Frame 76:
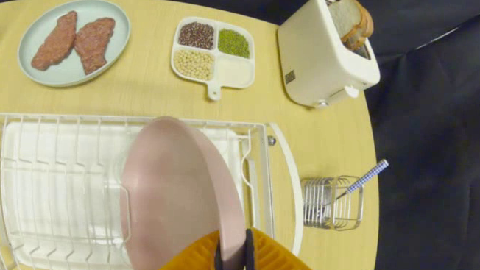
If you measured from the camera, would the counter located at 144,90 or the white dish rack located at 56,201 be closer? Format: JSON {"result": "white dish rack"}
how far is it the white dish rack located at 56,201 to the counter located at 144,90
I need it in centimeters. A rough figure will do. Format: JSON {"result_cm": 24}
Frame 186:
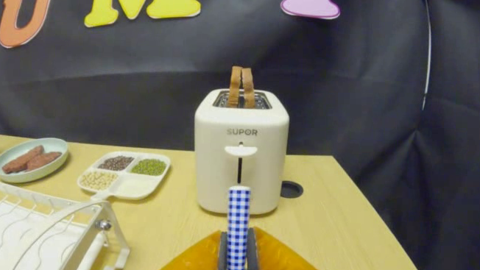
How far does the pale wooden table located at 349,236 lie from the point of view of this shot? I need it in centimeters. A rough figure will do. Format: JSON {"result_cm": 28}
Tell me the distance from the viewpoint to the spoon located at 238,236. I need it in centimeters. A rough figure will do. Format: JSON {"result_cm": 12}
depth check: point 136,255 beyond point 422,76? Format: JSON {"result": false}
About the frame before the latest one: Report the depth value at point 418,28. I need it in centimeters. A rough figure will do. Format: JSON {"result_cm": 56}
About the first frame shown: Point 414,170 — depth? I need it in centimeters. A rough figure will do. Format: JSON {"result_cm": 73}
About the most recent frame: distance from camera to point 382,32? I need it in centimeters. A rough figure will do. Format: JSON {"result_cm": 52}
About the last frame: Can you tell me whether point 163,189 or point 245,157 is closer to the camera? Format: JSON {"result": "point 245,157"}
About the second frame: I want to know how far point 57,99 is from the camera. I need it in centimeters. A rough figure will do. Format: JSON {"result_cm": 54}
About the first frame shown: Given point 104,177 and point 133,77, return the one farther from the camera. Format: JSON {"result": "point 133,77"}
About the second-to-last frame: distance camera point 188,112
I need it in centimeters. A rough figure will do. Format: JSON {"result_cm": 38}
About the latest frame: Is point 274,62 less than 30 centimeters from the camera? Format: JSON {"result": false}
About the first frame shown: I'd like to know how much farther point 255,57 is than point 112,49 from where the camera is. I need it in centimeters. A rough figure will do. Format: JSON {"result_cm": 14}
